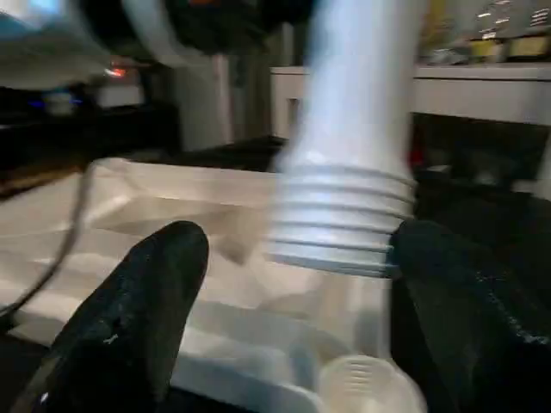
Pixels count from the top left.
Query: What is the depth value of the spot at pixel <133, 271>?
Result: Approx. 70 mm
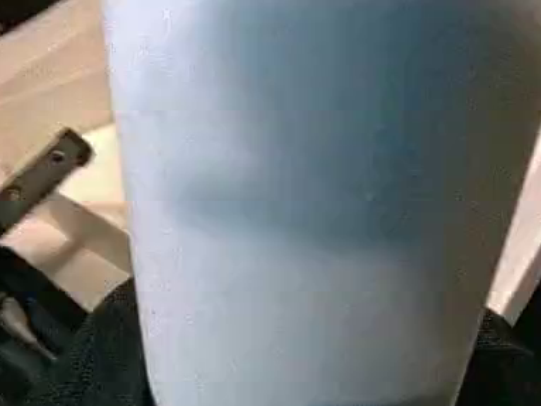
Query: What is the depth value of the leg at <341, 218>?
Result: Approx. 49 mm
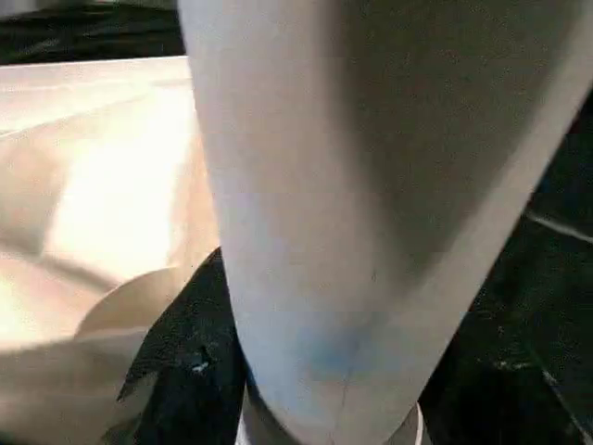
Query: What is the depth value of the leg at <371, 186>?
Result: Approx. 45 mm
